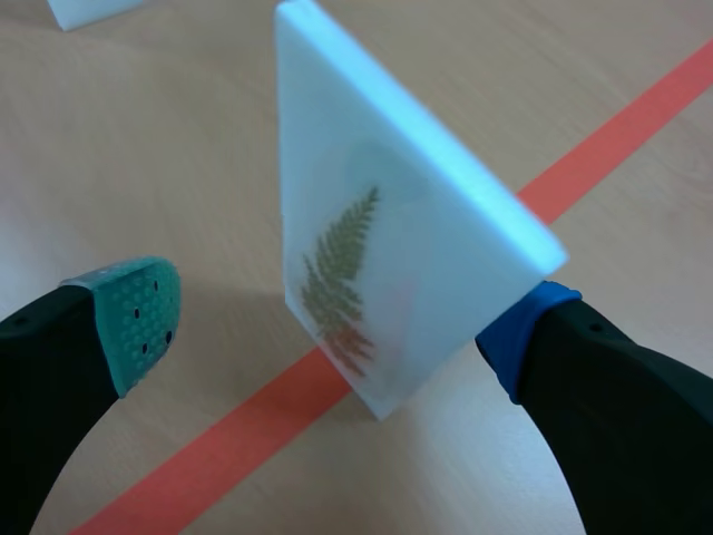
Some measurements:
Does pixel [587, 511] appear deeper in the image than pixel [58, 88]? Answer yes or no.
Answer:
No.
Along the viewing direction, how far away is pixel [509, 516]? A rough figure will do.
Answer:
14 cm.
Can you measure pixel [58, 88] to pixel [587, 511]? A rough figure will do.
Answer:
26 cm.
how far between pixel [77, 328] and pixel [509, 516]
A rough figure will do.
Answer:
14 cm.
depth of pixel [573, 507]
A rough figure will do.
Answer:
15 cm.
